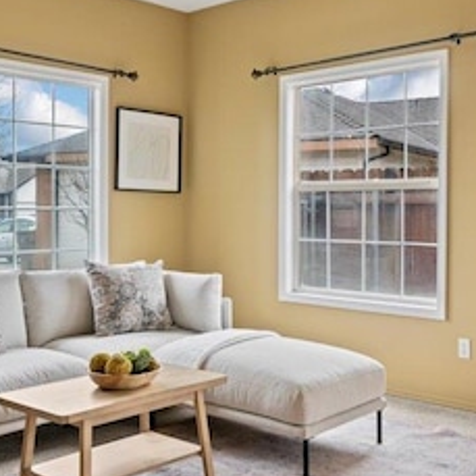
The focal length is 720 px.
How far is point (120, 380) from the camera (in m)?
2.86
